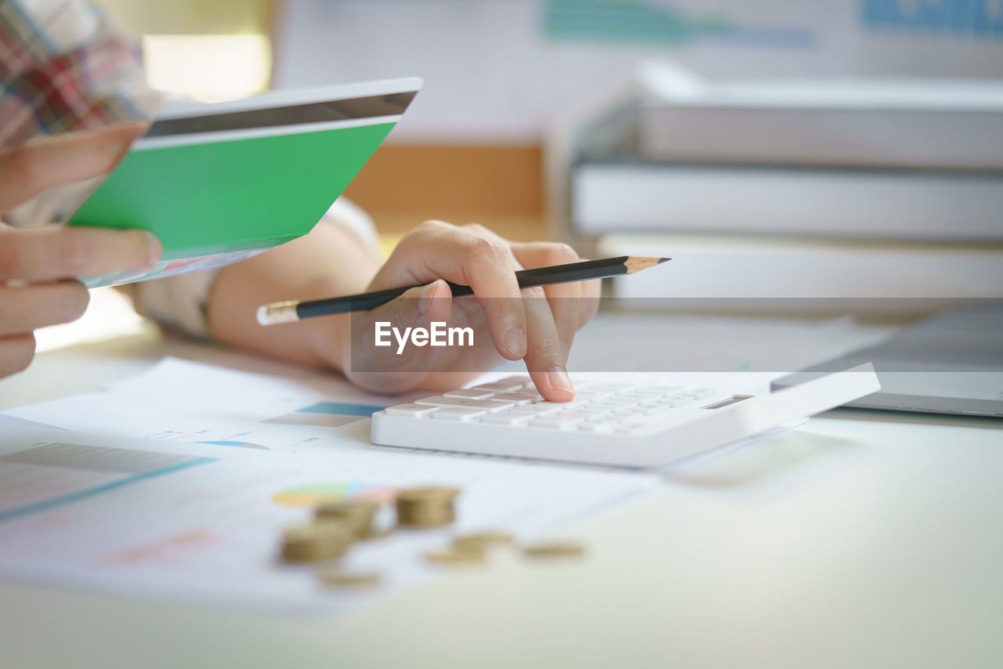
> I want to know how far the gold coin located at (315, 542) is from the camera.
About 47.0 centimeters.
> From where this photo was taken, how far away is the black magnetic stripe on card?
About 56.0 centimeters.
> Can you tell how far the white calculator is from the camera?
About 60.4 centimeters.
> Work out how far the black pencil is from the camera's viewpoint.
About 70.2 centimeters.
> Say the depth of the point at (820, 393).
About 62.5 centimeters.
> Let me check the distance from the black pencil located at (457, 289) to the black magnetic stripe on card located at (286, 115).
About 16.5 centimeters.
> does the point at (323, 338) exceed 50 centimeters in distance from the camera
(yes/no)
Yes.
> Report the depth value at the point at (144, 212).
About 55.5 centimeters.
